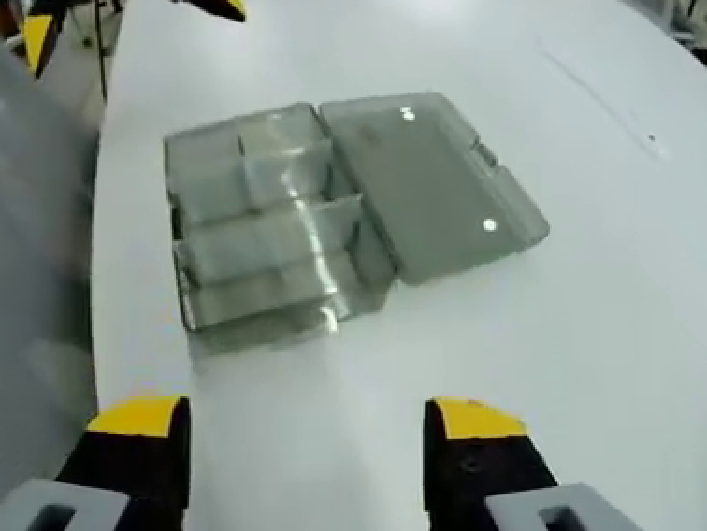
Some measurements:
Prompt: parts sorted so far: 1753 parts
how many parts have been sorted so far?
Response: 1753 parts

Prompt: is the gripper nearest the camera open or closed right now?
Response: it's open, with a wide gap between the two fingers.

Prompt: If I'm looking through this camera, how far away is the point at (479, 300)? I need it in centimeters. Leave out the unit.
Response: 25.2

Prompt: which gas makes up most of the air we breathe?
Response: nitrogen

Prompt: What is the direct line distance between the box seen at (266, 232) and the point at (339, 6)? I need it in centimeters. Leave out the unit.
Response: 43.9

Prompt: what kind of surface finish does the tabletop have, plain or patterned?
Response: plain and smooth

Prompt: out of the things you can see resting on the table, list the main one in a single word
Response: box

